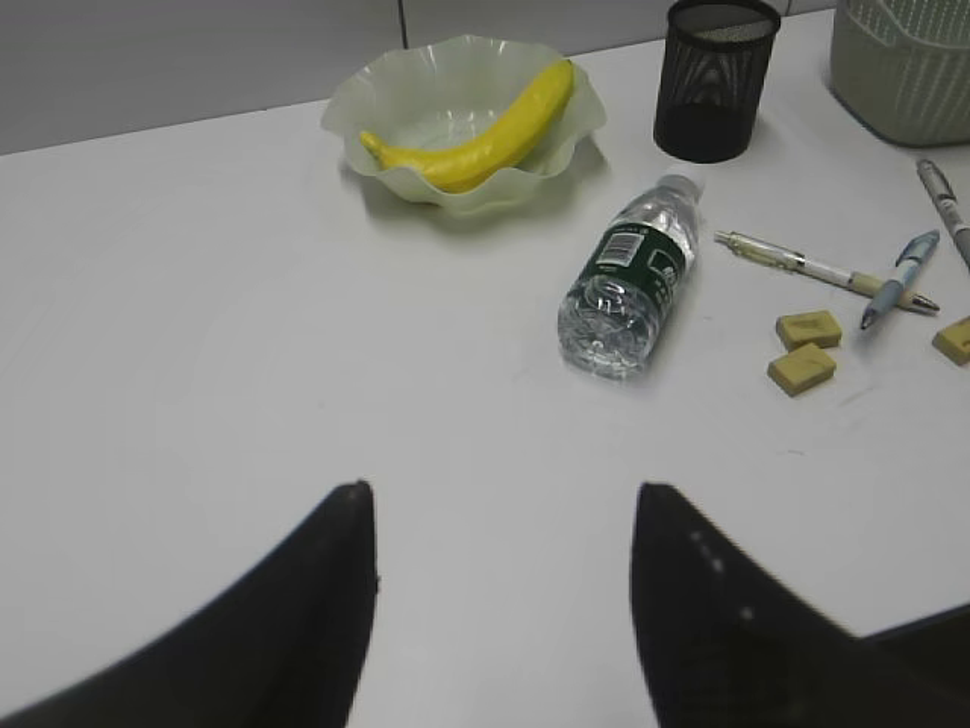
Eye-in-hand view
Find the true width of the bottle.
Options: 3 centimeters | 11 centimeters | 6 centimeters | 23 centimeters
6 centimeters
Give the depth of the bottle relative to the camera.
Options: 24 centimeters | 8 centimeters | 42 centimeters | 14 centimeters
42 centimeters
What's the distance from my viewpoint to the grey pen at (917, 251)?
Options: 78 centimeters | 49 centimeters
49 centimeters
